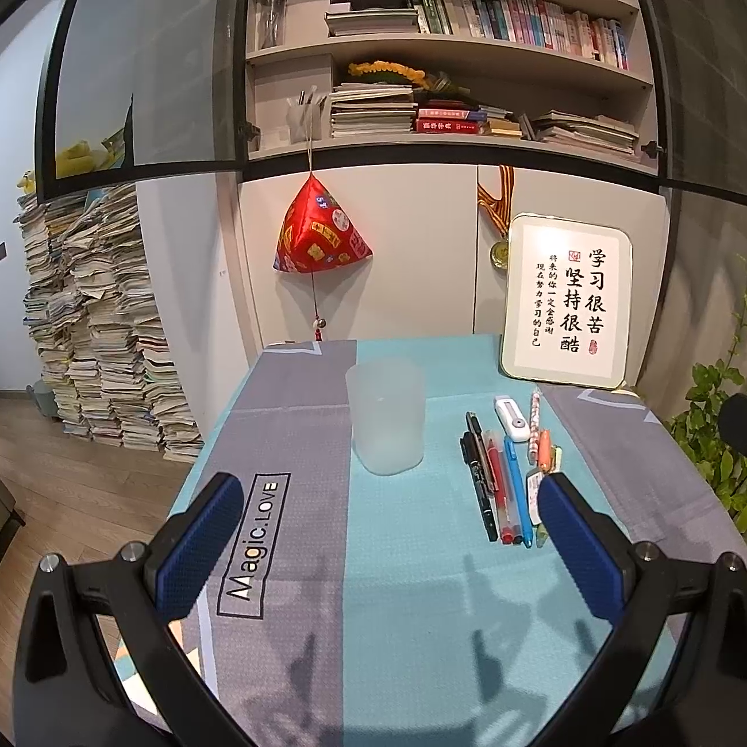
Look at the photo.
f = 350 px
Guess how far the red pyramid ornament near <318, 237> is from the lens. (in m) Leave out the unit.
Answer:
0.582
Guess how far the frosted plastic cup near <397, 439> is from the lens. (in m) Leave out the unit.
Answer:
0.322
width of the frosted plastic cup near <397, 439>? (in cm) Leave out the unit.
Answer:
6.8
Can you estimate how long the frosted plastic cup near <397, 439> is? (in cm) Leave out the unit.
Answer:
11.4
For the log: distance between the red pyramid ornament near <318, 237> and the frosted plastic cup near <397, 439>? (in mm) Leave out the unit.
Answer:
423
